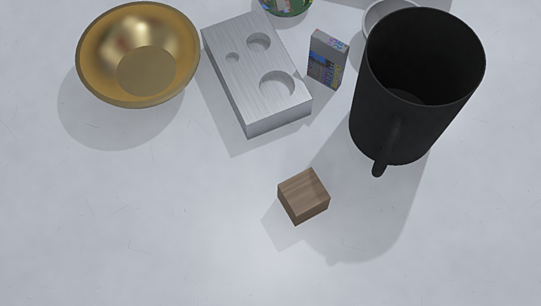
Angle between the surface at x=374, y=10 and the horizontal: 74°
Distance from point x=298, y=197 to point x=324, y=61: 147 millimeters
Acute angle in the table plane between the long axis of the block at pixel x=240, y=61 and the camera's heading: 23°
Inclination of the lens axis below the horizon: 67°
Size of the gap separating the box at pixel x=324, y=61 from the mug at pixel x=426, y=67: 22 millimeters
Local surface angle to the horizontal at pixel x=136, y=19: 58°
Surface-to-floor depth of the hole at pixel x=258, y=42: 11 millimeters
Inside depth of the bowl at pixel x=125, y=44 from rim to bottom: 37 millimeters
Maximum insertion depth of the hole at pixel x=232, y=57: 6 millimeters
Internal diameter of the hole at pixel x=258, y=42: 26 millimeters
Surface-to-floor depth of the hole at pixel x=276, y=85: 10 millimeters
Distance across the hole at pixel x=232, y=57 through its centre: 14 millimeters
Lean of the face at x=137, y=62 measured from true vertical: 90°
